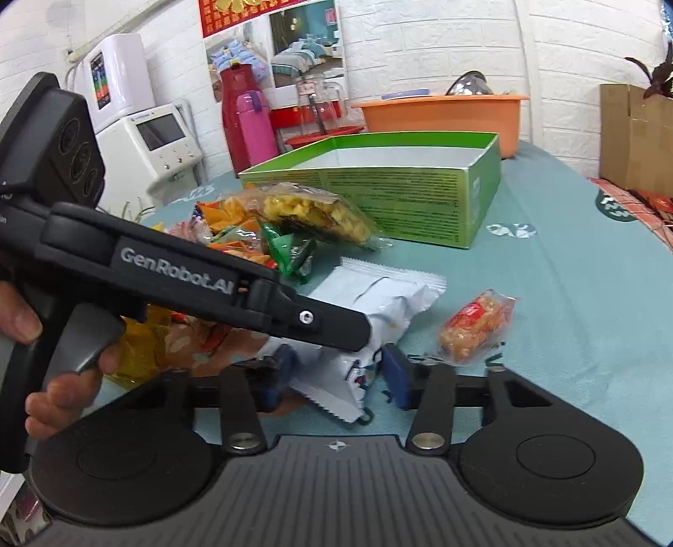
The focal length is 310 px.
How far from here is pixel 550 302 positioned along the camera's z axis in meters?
0.167

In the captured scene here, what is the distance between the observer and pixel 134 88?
2.036 feet

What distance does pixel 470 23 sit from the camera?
1.606ft

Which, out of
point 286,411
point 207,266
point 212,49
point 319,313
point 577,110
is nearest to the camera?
point 207,266

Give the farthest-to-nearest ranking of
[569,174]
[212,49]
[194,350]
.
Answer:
[212,49]
[569,174]
[194,350]

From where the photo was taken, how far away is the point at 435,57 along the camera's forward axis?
562 mm

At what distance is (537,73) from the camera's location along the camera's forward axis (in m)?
0.500

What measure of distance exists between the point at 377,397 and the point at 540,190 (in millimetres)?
338

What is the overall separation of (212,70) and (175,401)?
2.962 ft

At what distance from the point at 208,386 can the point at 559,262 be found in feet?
0.793

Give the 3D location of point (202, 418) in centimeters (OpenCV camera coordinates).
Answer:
(-6.9, 7.2, 13.5)

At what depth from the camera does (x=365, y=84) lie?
2.109 feet

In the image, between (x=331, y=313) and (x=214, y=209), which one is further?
(x=214, y=209)

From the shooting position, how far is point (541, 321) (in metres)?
0.157

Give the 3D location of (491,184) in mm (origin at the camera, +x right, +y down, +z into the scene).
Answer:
(166, -97, 303)

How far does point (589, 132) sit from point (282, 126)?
78.4 centimetres

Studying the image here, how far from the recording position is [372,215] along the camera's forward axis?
0.275 meters

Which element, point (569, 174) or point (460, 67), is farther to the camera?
point (460, 67)

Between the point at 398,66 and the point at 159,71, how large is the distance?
0.731 metres

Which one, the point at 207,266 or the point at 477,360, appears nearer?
the point at 207,266

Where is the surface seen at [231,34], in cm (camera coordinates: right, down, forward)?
(-28.2, -62.9, 61.0)

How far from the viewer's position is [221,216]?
312mm

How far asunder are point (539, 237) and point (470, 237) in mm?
67
